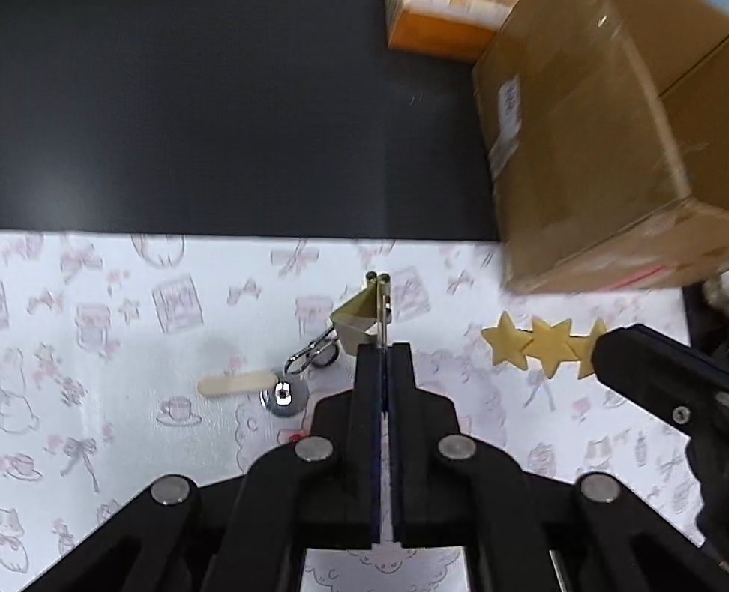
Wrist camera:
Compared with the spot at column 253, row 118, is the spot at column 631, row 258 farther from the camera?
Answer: no
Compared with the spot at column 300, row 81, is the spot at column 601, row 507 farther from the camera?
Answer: no
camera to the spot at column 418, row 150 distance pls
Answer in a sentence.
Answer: I'd estimate 41.2 cm.
